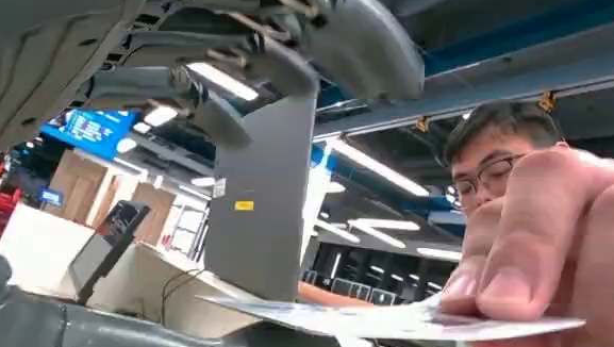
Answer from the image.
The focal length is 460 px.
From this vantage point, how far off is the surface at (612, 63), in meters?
2.362 m
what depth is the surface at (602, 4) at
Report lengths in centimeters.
224.3 cm
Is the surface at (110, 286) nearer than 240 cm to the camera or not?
yes
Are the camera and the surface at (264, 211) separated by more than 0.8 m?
no
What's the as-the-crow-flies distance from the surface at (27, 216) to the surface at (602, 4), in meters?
2.610 m
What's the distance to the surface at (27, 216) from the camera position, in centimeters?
141.6 cm
